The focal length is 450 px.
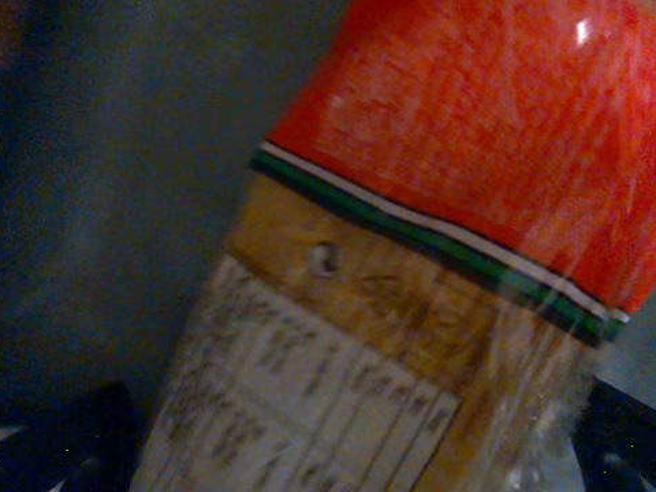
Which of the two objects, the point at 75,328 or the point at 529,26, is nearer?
the point at 529,26

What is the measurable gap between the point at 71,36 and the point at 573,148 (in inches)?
4.20

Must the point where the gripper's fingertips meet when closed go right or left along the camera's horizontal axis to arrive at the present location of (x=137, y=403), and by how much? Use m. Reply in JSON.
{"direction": "left", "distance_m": 0.051}

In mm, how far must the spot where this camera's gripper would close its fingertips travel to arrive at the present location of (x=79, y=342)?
68

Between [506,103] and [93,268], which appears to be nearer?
[506,103]

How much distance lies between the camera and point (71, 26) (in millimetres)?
102

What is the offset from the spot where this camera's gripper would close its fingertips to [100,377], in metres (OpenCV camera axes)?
(-0.060, -0.002, 0.016)

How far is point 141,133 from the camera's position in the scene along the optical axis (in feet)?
0.35

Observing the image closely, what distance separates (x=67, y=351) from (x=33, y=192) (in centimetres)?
3.9

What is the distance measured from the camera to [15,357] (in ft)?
0.37

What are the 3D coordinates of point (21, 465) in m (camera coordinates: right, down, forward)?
(-0.046, 0.033, 0.069)

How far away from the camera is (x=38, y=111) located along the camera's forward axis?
0.342ft

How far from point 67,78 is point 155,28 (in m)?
0.02

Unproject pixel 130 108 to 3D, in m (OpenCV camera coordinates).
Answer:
(-0.046, -0.032, 0.106)

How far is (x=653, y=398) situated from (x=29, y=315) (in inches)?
5.83

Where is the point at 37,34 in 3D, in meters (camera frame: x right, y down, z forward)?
(-0.063, -0.046, 0.100)

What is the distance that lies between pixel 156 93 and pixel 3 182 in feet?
0.13

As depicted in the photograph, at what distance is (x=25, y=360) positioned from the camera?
11.4 cm

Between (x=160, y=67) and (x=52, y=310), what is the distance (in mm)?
64

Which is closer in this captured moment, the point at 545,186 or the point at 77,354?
the point at 545,186

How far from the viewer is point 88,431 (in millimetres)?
84

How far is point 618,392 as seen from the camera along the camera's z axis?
8.1 cm

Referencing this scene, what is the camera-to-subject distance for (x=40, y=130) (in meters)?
0.10

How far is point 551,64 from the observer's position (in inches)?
2.46
